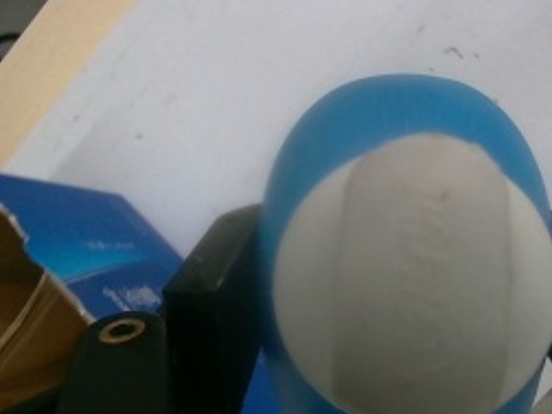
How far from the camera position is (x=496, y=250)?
0.064m

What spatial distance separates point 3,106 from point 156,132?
182 mm

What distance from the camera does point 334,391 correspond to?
71mm

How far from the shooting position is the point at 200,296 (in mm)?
76

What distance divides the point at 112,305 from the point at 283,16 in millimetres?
283

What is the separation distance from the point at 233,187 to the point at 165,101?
0.343 ft

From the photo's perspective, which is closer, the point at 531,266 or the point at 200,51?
the point at 531,266

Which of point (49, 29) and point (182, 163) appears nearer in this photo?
point (182, 163)

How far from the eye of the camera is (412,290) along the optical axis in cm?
6.6

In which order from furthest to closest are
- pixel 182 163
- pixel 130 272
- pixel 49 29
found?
1. pixel 49 29
2. pixel 182 163
3. pixel 130 272

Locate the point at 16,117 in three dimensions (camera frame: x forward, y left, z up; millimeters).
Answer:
(522, 256, 89)

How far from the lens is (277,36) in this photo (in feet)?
1.417

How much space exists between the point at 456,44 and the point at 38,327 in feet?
1.209

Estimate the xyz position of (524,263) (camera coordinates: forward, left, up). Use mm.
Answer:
(65, -37, -8)

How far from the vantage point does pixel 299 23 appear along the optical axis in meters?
0.427

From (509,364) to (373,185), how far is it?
0.034 m

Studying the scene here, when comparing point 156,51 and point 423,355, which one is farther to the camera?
point 156,51

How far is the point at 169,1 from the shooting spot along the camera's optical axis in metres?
0.466

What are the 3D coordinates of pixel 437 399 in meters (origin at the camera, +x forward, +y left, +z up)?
(0.068, -0.024, -0.029)

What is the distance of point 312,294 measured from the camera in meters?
0.070

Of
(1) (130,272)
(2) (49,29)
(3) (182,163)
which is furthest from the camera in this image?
(2) (49,29)

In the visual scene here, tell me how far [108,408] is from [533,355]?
2.35 inches

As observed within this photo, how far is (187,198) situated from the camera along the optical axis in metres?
0.448
